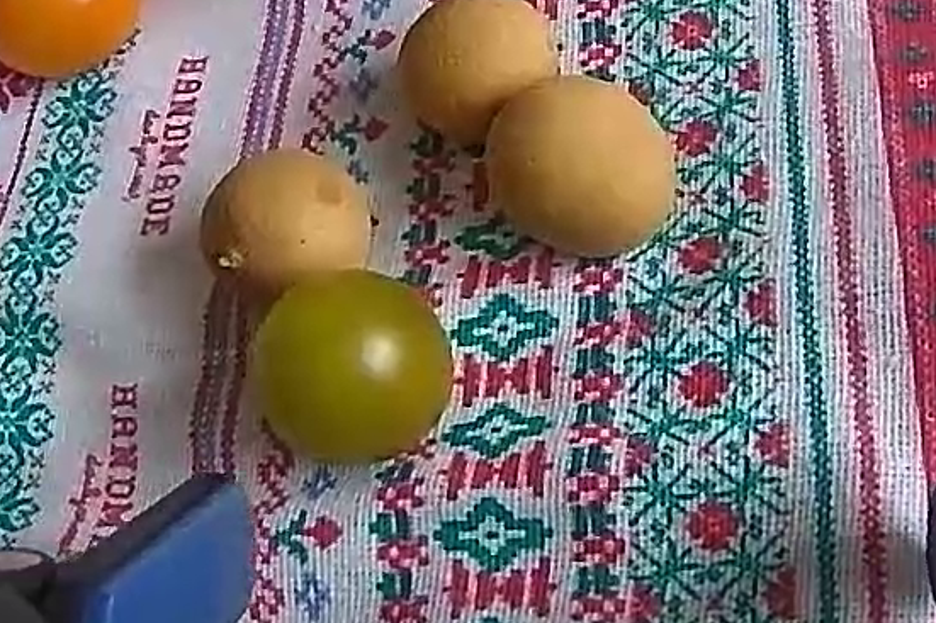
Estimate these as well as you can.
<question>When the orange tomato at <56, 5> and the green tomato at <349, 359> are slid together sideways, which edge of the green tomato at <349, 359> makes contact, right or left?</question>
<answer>left</answer>
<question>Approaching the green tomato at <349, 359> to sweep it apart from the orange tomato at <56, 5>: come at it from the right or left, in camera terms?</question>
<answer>left</answer>
